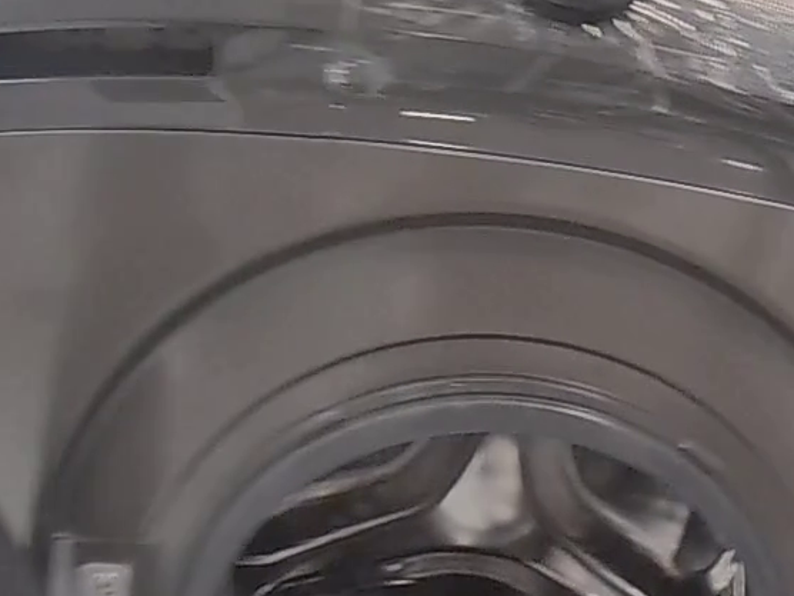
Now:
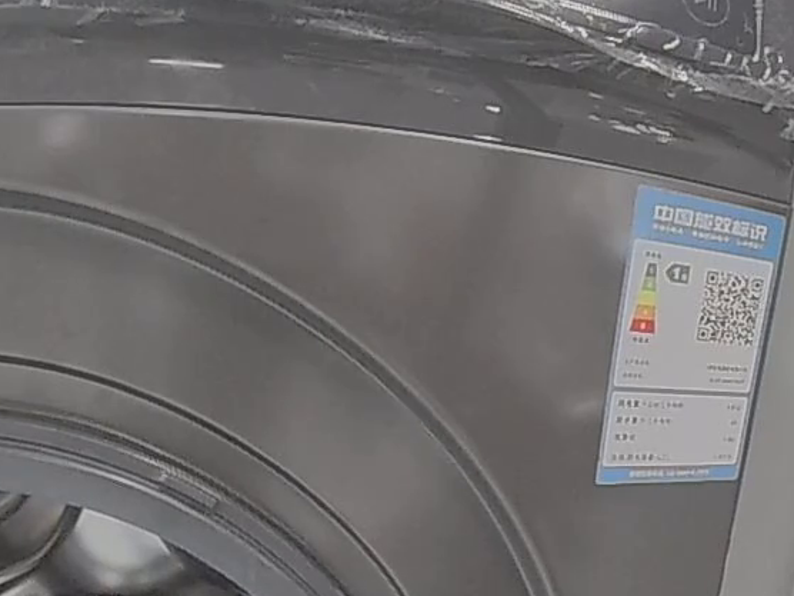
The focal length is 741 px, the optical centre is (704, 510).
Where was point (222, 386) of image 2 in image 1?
[730, 387]
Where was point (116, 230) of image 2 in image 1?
[682, 271]
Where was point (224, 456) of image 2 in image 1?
[720, 436]
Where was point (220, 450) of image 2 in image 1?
[718, 432]
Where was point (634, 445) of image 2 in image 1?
out of view
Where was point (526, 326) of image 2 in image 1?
out of view
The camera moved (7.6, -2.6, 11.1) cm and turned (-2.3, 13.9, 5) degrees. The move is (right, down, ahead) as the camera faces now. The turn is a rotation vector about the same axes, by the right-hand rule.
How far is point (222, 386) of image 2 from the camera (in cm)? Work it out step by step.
Same point in image 1: (730, 387)
Lens distortion: too large to triangulate
Depth by eye ≈ 20.1 cm
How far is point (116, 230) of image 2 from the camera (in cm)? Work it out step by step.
Same point in image 1: (682, 271)
Lens distortion: too large to triangulate
Depth by eye ≈ 16.5 cm
